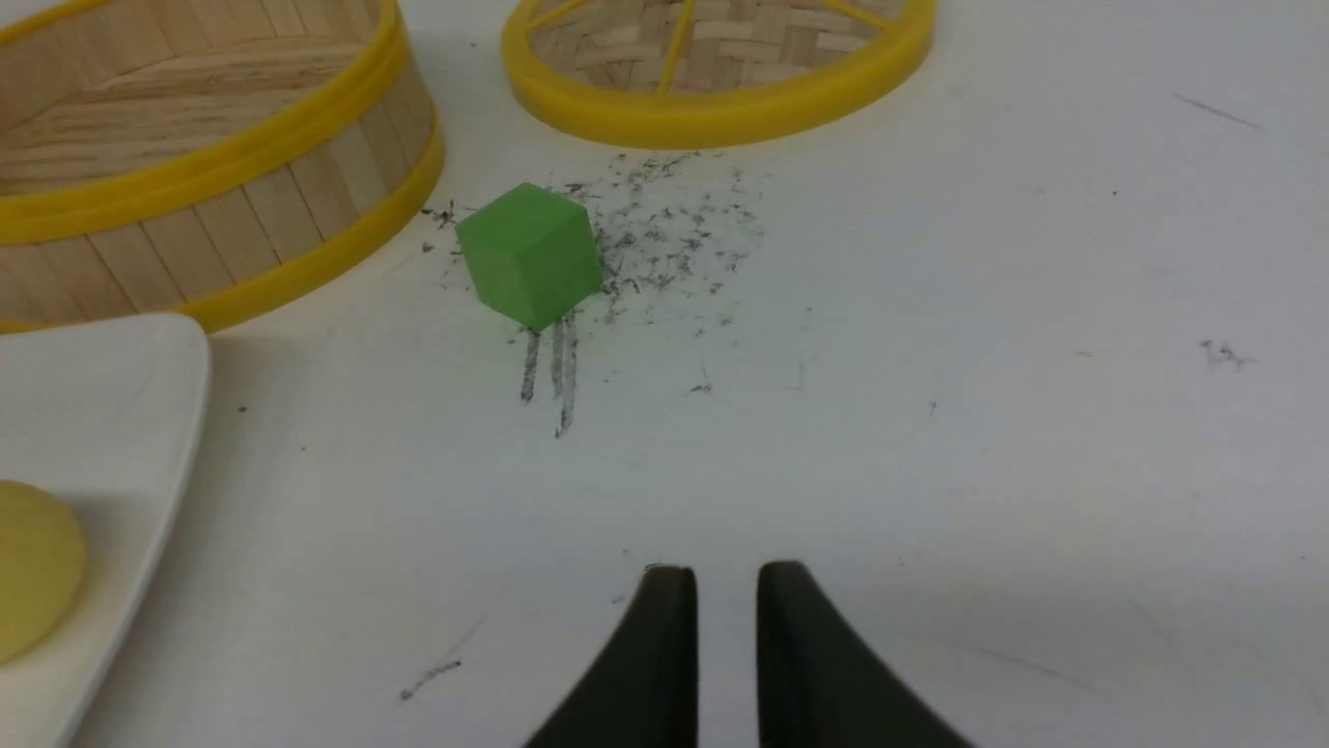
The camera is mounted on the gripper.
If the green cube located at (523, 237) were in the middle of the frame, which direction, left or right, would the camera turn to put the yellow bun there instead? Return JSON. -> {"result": "left"}
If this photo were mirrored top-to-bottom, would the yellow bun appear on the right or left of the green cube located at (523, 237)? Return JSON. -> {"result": "left"}
